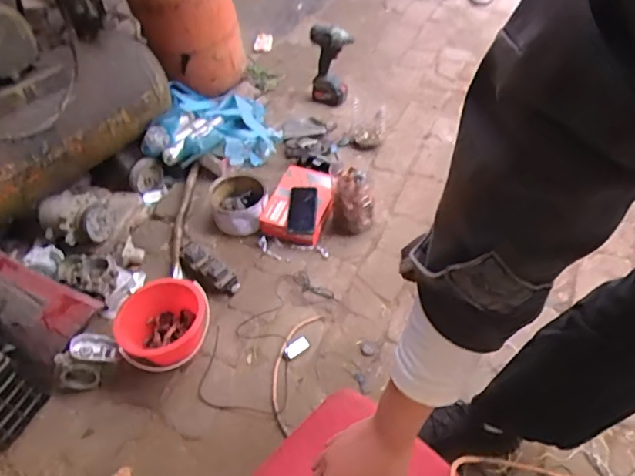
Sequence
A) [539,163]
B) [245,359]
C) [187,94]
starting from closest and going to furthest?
[539,163] < [245,359] < [187,94]

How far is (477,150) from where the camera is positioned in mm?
313

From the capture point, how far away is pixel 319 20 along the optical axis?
6.738 feet

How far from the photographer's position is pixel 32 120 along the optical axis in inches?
38.89

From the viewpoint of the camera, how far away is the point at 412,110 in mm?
1592

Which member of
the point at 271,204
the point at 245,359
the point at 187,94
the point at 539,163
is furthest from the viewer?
the point at 187,94

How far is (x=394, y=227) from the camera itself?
128.6 cm

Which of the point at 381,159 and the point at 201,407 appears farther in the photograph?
the point at 381,159

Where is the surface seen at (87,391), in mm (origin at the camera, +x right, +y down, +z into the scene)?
(-458, 306, 993)

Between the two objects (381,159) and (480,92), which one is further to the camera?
(381,159)

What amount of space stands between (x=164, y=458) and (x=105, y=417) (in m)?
0.149

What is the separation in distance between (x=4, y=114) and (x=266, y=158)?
65.1 centimetres

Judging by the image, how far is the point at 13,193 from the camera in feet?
3.367

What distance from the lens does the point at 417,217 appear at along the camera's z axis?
4.233 ft

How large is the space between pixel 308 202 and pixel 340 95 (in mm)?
504

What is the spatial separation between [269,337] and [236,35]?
1.026 metres

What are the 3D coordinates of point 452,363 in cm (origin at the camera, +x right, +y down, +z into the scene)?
(11.2, 10.4, 41.3)

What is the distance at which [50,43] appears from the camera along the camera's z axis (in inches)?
46.47

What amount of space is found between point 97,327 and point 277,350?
40.1 centimetres

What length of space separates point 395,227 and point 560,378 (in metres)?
0.565

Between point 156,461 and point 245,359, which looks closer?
point 156,461

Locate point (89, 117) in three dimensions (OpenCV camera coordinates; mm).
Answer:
(-516, -273, 1129)

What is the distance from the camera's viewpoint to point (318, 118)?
1.541m
